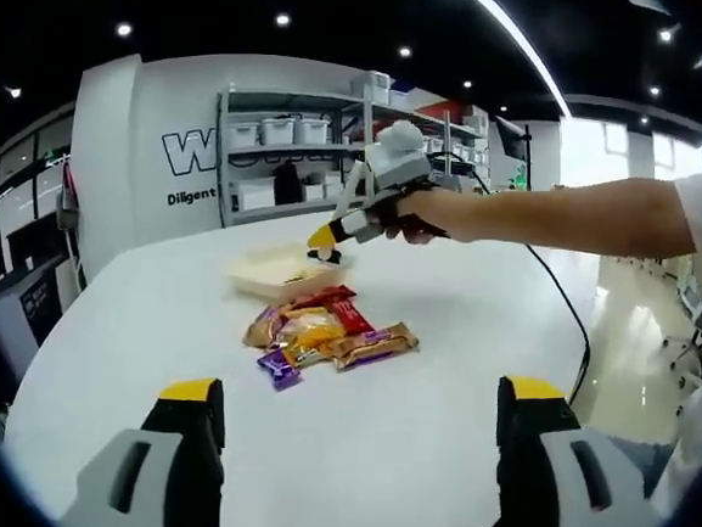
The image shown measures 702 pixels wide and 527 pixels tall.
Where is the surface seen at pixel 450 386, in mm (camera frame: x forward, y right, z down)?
(191, 85, 106)

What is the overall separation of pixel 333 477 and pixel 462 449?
88 millimetres

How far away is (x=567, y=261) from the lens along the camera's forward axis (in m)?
0.48

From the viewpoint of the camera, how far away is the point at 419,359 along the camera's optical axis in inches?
9.11

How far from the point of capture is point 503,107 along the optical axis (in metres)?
3.79

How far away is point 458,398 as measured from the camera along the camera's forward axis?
177mm

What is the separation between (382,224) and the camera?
12.16 inches

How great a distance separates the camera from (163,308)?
13.14 inches

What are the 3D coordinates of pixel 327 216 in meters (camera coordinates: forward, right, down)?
(1.158, -0.106, -0.216)

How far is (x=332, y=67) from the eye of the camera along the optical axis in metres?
2.71

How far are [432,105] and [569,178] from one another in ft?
9.55

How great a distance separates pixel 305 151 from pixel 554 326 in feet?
8.82

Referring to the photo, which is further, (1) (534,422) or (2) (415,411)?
(2) (415,411)

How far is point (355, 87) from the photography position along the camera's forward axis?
258.3cm

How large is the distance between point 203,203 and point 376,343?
2.74m

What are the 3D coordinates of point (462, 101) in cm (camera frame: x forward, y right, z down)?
(378.8, 205.9, -305.6)

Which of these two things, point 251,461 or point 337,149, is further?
point 337,149

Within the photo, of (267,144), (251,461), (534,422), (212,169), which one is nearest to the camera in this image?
(534,422)

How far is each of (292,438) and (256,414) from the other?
0.130ft

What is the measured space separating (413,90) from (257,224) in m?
3.71

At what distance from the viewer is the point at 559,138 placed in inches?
128.66

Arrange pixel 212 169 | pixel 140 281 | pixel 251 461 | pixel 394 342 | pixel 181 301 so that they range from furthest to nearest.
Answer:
1. pixel 212 169
2. pixel 140 281
3. pixel 181 301
4. pixel 394 342
5. pixel 251 461
